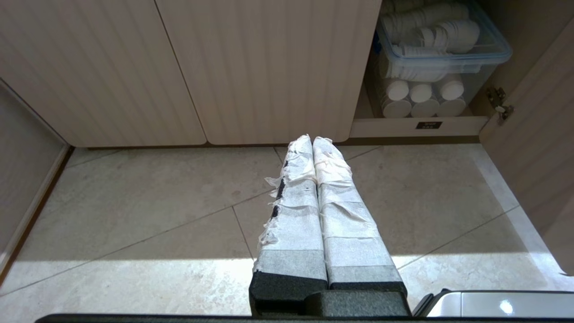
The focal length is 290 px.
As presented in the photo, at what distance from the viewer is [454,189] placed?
2.760 feet

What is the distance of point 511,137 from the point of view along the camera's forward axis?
2.491ft

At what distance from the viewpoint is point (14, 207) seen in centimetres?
73.9

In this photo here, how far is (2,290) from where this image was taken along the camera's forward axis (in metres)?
0.69

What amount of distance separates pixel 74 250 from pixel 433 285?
90.6cm

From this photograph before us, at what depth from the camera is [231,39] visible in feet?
1.95

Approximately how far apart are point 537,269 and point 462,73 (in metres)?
0.52

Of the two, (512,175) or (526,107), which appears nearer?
(526,107)

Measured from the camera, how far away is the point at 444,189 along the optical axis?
842 millimetres

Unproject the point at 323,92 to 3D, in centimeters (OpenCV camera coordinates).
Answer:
(8.5, -17.9, 71.7)

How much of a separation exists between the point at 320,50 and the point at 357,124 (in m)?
0.30

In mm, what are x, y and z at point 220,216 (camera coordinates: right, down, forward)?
(-187, 140, 804)

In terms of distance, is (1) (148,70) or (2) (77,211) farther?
(2) (77,211)

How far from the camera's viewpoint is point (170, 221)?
2.602 ft

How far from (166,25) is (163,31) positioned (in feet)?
0.05

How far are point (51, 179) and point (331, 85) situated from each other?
84.6 cm

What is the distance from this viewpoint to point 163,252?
2.441 feet

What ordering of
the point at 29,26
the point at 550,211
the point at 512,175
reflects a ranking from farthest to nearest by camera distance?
the point at 512,175
the point at 550,211
the point at 29,26

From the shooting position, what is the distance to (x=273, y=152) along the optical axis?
928 millimetres

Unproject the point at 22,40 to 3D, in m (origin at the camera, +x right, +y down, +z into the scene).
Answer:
(-0.539, -0.253, 0.584)

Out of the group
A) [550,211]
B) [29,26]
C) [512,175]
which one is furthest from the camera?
[512,175]

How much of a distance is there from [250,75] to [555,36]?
26.28 inches

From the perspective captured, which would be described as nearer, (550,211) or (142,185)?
(550,211)
